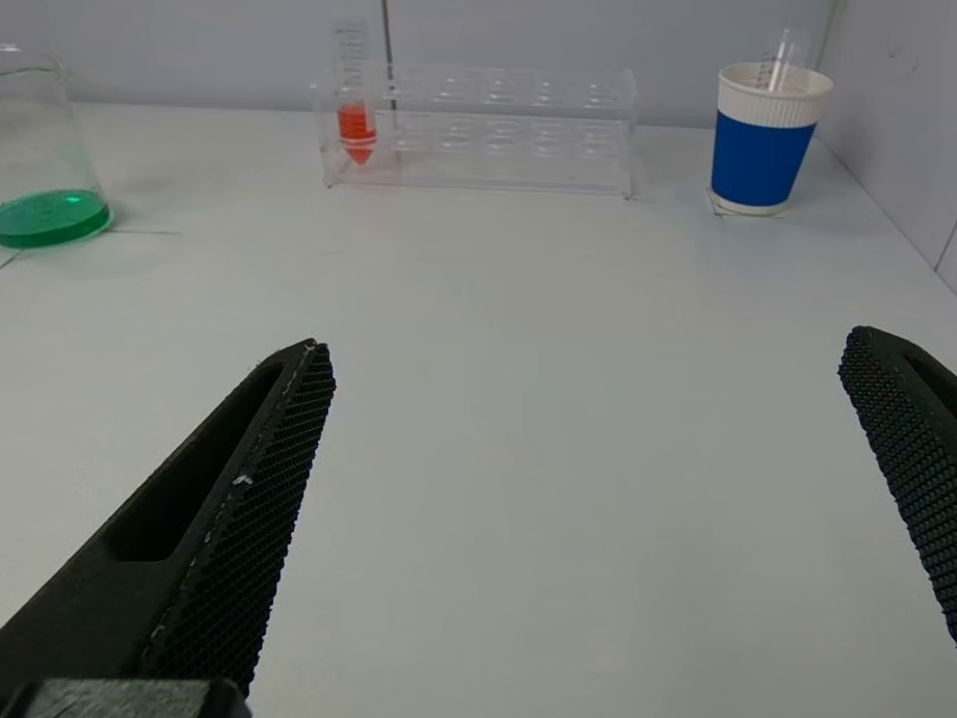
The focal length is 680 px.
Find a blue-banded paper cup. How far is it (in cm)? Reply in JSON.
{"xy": [767, 117], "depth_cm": 45.2}
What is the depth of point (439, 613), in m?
0.24
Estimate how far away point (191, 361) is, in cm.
34.5
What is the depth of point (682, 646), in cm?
23.1
